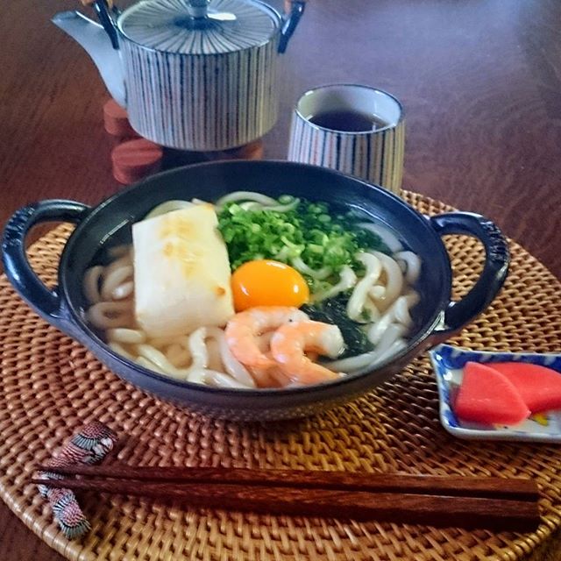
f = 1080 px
the wooden chopstick @ 331,502 max extent: 21.0 centimeters
the striped ceramic cup @ 351,132 physical width: 6.5 centimeters
gripper opening for the grilled mochi @ 181,272: 4.5 centimeters
grip width for the shrimp @ 254,329: 3.4 centimeters
depth order the wooden chopstick @ 331,502 vs the striped ceramic cup @ 351,132 - farther: the striped ceramic cup
